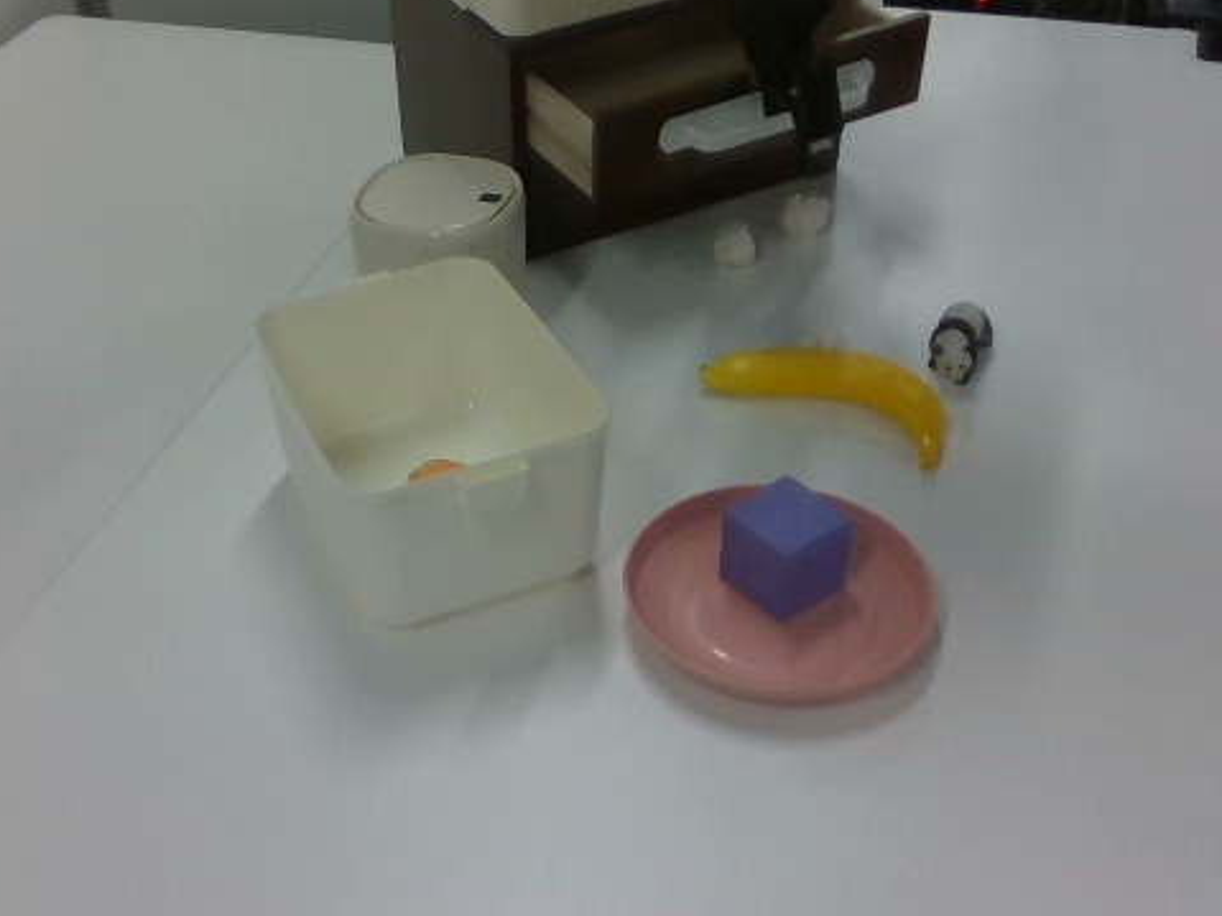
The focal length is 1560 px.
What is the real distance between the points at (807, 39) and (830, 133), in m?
0.07
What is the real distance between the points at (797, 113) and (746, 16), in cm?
8.2
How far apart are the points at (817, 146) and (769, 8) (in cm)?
11.2
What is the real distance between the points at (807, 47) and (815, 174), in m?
0.10
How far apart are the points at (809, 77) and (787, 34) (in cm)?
3.8
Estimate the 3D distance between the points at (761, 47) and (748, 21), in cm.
5.0
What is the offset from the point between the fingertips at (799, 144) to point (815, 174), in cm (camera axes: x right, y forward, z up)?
0.1, -4.6, -3.1
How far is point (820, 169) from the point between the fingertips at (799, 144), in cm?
5.7
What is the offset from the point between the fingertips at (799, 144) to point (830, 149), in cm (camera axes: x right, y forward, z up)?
0.9, -6.0, -1.4
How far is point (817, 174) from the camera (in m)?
1.18
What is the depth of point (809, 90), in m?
1.11
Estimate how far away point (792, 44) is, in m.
1.12
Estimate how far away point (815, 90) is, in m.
1.11
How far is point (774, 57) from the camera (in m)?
1.15
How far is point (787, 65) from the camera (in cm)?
113.9
